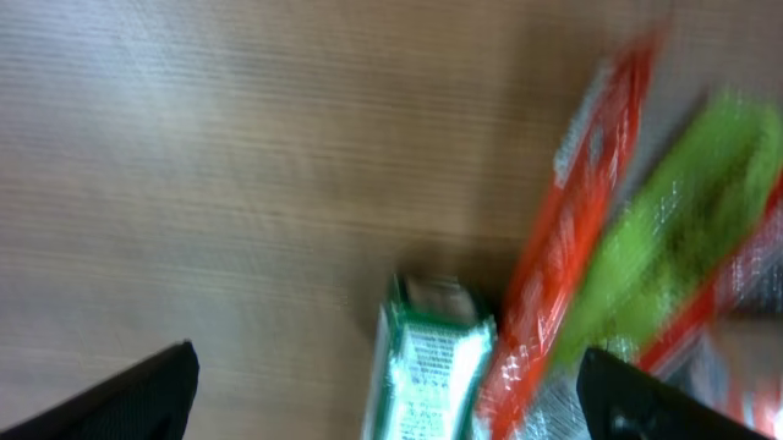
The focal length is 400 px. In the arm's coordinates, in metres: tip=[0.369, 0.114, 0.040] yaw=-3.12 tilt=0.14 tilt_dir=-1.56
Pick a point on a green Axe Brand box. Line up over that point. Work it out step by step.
Green Axe Brand box: pixel (436, 323)
Going straight down, the gripper lands at: (387, 297)
Error right in the image ≈ 0.015 m
Error up in the image ≈ -0.003 m
Image right, in the arm's axes = (cos(yaw), sin(yaw)) = (cos(-3.12), sin(-3.12)) = (-1.000, -0.022)
Image up, in the arm's axes = (-sin(yaw), cos(yaw)) = (0.022, -1.000)
Move = error right * image right + error up * image up = 0.015 * (-1.000, -0.022) + (-0.003) * (0.022, -1.000) = (-0.015, 0.003) m
Goal = tip + move = (0.369, 0.114) + (-0.015, 0.003) = (0.354, 0.117) m
Length of the move = sqrt((-0.015)^2 + 0.003^2) = 0.015 m
Lined up before the move (within 0.02 m)? 0.015 < 0.02, so yes
